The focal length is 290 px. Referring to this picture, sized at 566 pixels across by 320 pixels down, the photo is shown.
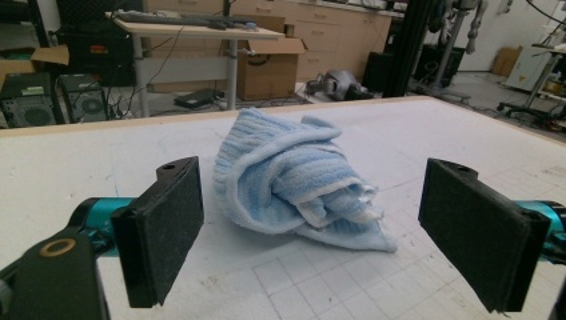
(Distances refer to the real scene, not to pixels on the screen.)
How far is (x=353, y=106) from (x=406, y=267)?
0.391 m

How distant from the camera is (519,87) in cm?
358.9

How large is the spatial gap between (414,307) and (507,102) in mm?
4126

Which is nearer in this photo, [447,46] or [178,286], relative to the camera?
[178,286]

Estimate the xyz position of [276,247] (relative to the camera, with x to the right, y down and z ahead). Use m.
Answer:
(-0.005, 0.065, 0.215)

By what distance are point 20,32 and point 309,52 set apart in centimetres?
234.1

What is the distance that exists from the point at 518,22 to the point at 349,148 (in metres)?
5.286

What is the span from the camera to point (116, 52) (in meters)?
2.256

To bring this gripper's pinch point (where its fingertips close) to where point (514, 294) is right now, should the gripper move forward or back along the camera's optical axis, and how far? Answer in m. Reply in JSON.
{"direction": "back", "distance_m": 0.050}

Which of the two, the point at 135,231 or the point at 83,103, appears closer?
the point at 135,231

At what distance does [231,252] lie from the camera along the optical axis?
207 millimetres

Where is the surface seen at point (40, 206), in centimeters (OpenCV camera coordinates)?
(-19.0, 3.6, 22.6)

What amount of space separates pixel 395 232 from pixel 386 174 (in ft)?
0.337

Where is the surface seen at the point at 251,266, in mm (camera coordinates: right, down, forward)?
(-22, 73, 198)

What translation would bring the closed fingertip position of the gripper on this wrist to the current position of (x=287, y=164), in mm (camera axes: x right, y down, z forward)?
(-6, -4, 89)

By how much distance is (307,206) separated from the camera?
204 mm

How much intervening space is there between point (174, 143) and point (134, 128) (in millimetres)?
67

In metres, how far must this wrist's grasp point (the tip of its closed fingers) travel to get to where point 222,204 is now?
0.106

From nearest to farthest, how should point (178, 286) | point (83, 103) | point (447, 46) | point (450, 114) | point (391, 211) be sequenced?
point (178, 286) < point (391, 211) < point (450, 114) < point (83, 103) < point (447, 46)

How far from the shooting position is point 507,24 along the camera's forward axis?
409.8 cm

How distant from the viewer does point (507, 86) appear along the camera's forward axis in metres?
3.812

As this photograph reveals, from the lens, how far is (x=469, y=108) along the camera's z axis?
303.6 centimetres

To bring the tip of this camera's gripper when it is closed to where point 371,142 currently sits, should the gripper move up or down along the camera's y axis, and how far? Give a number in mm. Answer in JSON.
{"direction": "up", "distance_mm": 33}

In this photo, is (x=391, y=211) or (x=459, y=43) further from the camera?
(x=459, y=43)

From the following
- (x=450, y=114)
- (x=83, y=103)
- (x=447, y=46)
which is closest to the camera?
(x=450, y=114)

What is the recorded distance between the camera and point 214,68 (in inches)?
77.06

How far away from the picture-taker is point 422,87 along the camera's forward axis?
133.28 inches
